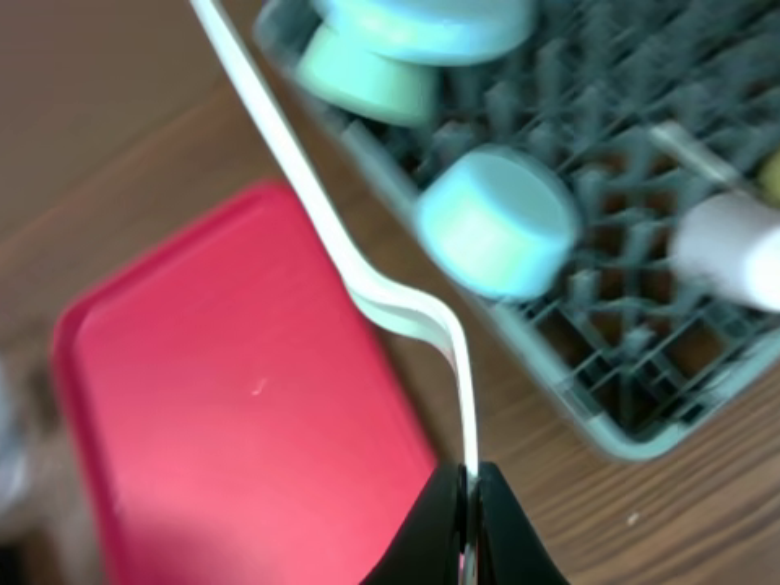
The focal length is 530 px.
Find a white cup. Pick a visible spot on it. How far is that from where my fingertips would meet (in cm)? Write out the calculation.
Where the fingertips would meet: at (463, 484), depth ≈ 9.5 cm
White cup: at (759, 252), depth ≈ 31.6 cm
Forward = object depth - fingertip depth = 31.6 - 9.5 = 22.1 cm
Right of the fingertips ≈ 17.8 cm
Down from the fingertips ≈ -5.8 cm
Straight-line distance = √(forward² + right² + down²) = √(22.1² + 17.8² + (-5.8)²) = 29.0 cm
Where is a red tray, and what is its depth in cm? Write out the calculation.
Pixel: (259, 457)
Edges: (90, 492), (378, 348)
Size in pixels = √((378 - 90)² + (492 - 348)²) = 322 px
Actual size ≈ 30.0 cm
Distance from the camera = focal length × actual size / size in pixels = 530 × 30.0 / 322 = 49.4 cm
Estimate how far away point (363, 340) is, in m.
0.472
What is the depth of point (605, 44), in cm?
47.2
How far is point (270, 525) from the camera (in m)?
0.445
